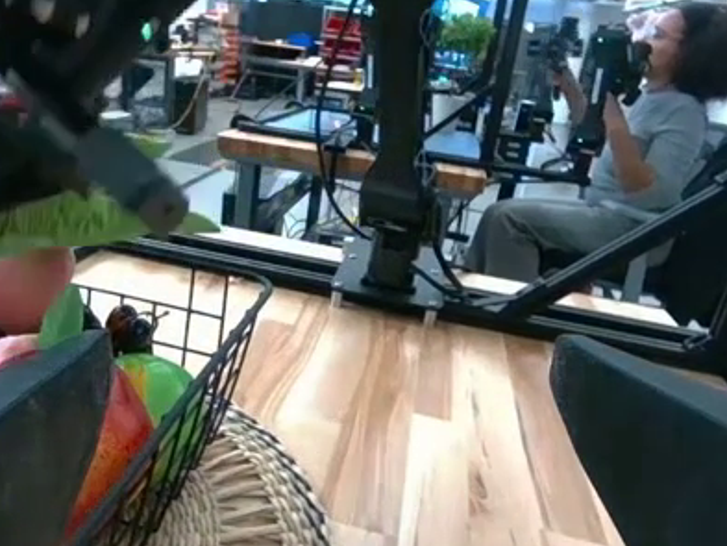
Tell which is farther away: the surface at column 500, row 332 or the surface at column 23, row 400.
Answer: the surface at column 500, row 332
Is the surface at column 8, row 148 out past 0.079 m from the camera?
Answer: yep
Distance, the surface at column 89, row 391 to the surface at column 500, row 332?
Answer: 0.648 m
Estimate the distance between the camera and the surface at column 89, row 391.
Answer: 0.092 m
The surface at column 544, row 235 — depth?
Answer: 1.793 m
